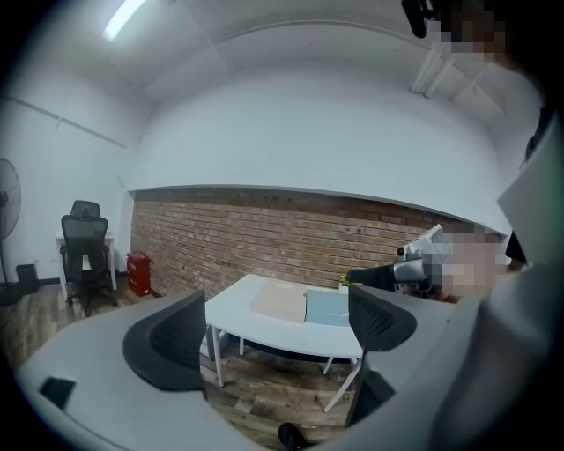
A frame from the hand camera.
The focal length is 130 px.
**camera to point x=245, y=157 distance pls
Roughly is fine.**
94cm

**Compute the depth of point x=330, y=276 in camera coordinates. Roughly is fine.**
90cm

**What is the depth value of point x=306, y=239? Roughly is fine.**
95cm

**Find the depth of point x=273, y=223. Roughly is fine.**
101cm

**Please tell me the depth of point x=322, y=190 as seen from the camera. Roughly is fine.**
82cm

**What's nearer the camera in this picture, point x=332, y=329 or point x=367, y=129?**
Point x=332, y=329

**If I drew a straight line from point x=367, y=129 to point x=306, y=239, how long would it be? Roughly is fine.**
97cm

